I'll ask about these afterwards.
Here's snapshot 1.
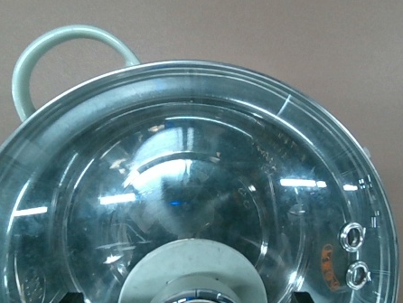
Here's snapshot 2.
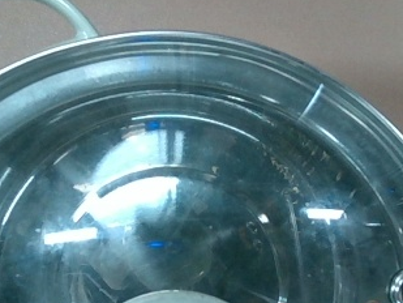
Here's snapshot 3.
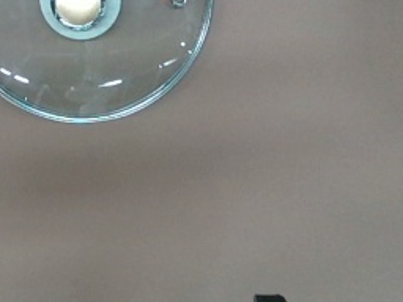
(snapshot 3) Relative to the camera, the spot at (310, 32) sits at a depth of 574 mm.
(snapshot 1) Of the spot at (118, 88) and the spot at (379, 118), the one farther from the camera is the spot at (379, 118).
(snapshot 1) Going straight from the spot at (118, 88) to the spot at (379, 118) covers 262 mm.
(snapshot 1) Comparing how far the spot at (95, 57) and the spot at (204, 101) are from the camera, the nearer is the spot at (204, 101).
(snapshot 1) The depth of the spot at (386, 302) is 198 mm.
